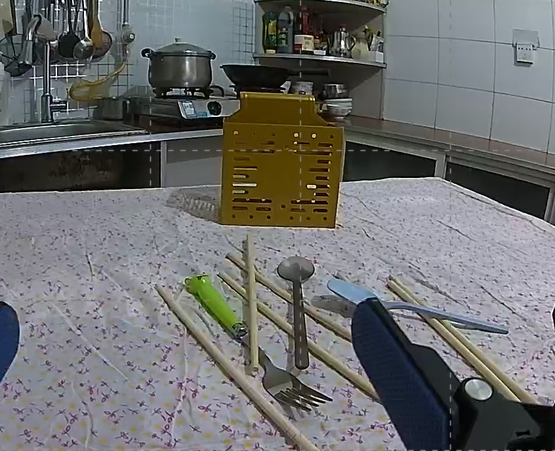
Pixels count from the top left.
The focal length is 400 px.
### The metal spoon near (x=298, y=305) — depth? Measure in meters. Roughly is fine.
0.33 meters

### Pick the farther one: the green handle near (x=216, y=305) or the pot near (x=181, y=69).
the pot

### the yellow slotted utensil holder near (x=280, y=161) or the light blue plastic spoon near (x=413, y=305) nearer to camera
the light blue plastic spoon

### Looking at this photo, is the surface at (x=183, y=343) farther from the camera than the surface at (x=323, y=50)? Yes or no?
no

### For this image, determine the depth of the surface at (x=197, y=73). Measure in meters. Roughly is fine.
1.41 meters

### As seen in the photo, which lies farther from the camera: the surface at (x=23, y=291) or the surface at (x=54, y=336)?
the surface at (x=23, y=291)

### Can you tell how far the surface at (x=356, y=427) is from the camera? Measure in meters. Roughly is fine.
0.22 meters

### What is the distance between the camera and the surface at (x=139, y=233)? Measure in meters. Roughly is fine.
0.45 meters

